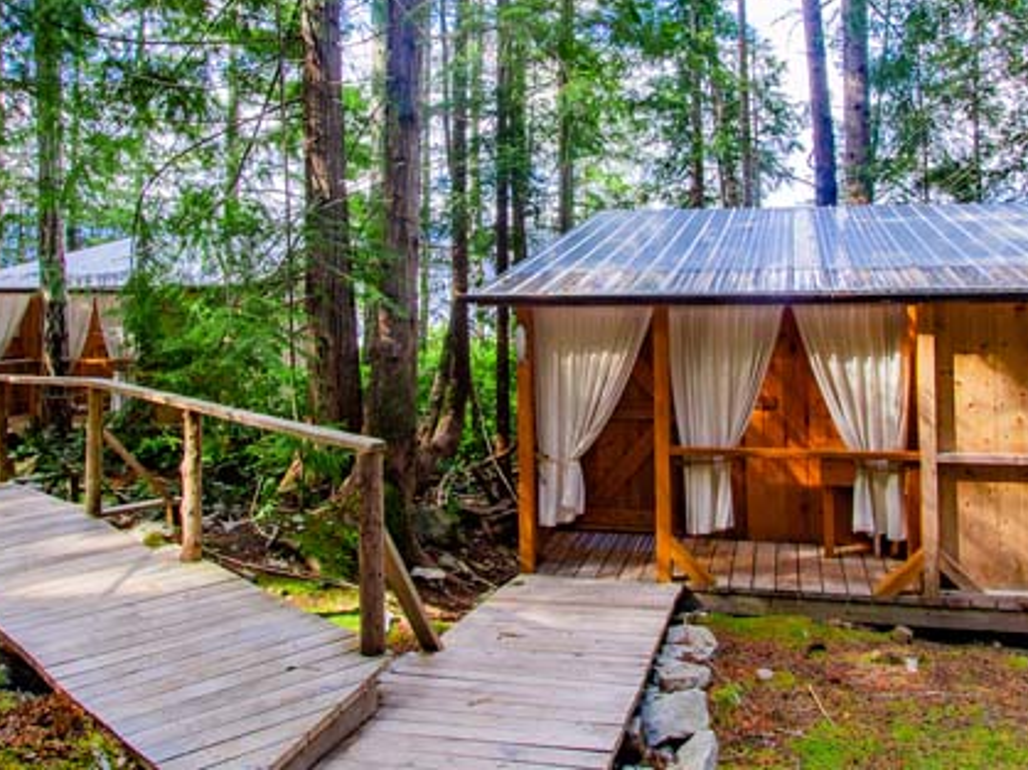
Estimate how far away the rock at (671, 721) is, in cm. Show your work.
Opposite edges: (639, 718), (710, 718)
Actual size ≈ 32.5 cm
Size in pixels = 710 - 639 = 71 px
Focal length ≈ 930 px
Depth = focal length × actual size / size in pixels = 930 × 32.5 / 71 = 425.7 cm
